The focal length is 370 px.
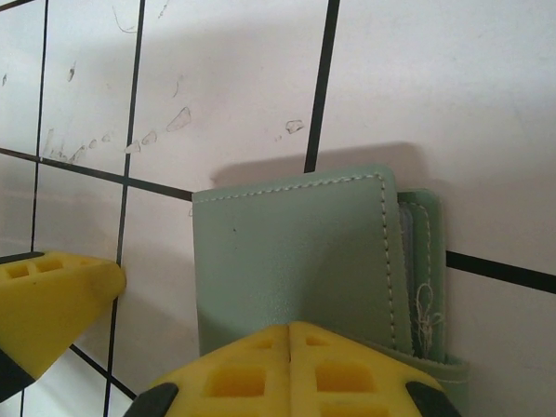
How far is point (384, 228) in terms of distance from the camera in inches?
3.47

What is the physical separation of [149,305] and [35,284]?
4.6cm

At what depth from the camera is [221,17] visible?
0.136 metres

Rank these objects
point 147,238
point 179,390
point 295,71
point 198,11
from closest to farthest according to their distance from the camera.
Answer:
point 179,390, point 295,71, point 198,11, point 147,238

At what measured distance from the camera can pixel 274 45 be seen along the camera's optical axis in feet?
0.401

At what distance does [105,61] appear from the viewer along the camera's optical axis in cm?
18.3

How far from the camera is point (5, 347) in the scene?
15.5cm

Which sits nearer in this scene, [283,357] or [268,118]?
[283,357]

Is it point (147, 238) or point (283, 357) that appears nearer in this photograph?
point (283, 357)

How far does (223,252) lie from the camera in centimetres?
11.5

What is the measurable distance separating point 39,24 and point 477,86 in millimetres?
255

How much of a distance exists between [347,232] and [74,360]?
193 mm

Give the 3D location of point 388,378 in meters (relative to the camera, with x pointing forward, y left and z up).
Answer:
(0.064, -0.019, -0.030)

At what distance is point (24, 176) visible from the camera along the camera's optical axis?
9.59 inches

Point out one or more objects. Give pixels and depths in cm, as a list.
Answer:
- card holder (292, 251): 10.1 cm

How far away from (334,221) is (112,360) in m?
0.151

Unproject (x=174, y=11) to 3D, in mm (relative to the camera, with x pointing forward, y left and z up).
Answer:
(152, 43, 82)

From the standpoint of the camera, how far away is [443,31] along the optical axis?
9.1 cm
